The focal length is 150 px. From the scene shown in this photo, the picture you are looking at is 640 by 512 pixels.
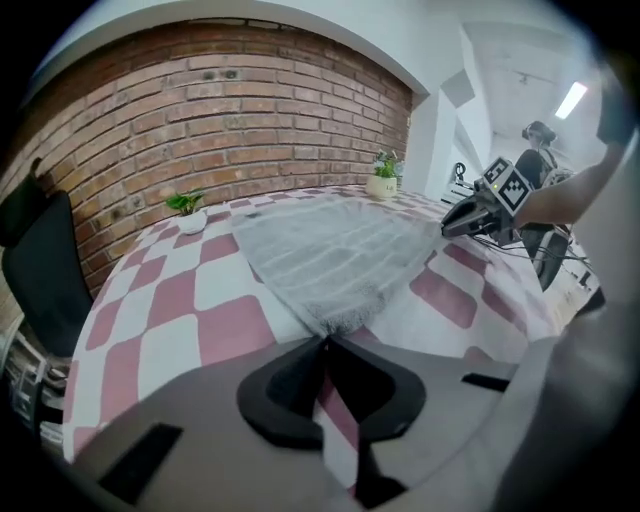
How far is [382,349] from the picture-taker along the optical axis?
7.8 centimetres

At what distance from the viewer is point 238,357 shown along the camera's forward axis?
0.101 meters

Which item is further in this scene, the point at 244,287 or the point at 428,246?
the point at 428,246

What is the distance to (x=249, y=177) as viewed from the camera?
47.7 centimetres

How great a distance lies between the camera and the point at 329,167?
0.635 m

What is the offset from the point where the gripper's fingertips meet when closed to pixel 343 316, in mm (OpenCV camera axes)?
(11, -2, 21)

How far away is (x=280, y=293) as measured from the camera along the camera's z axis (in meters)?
0.148

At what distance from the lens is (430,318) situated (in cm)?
12.5

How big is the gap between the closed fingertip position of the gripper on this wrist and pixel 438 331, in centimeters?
10.1

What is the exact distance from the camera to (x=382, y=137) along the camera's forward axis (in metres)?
0.695

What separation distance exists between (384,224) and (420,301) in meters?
0.173

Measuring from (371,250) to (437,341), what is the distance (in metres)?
0.133

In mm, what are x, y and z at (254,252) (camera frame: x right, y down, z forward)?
(-95, -10, 200)

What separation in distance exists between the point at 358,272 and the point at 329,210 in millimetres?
199

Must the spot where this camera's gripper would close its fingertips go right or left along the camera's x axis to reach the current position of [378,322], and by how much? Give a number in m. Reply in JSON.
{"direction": "right", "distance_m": 0.043}

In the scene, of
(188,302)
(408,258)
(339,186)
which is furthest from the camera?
(339,186)

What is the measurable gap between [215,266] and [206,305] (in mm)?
70

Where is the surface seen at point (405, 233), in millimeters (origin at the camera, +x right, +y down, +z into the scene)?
(150, -47, 252)

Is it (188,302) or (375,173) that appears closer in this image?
(188,302)

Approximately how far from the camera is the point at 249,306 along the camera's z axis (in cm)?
13.7

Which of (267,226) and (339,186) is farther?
(339,186)

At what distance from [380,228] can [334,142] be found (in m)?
0.576

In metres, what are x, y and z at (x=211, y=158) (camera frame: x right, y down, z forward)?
(-0.364, -0.332, 0.372)

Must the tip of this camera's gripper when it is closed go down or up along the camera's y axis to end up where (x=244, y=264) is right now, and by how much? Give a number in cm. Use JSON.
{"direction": "up", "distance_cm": 4.7}

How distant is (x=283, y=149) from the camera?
49.0 cm

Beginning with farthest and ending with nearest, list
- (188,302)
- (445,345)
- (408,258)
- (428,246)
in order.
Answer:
1. (428,246)
2. (408,258)
3. (188,302)
4. (445,345)

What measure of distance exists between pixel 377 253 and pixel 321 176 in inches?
22.93
